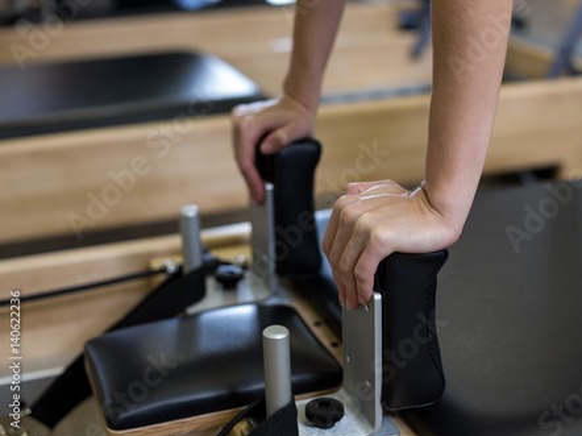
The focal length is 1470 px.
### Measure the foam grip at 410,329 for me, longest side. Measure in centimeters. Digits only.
16.0

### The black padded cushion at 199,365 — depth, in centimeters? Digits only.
164.2

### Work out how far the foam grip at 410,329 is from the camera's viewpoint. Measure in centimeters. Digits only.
153.4

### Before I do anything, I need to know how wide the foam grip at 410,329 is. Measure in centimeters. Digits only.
5.7

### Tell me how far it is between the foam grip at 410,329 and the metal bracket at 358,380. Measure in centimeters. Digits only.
9.0

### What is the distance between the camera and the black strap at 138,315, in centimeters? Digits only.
183.6

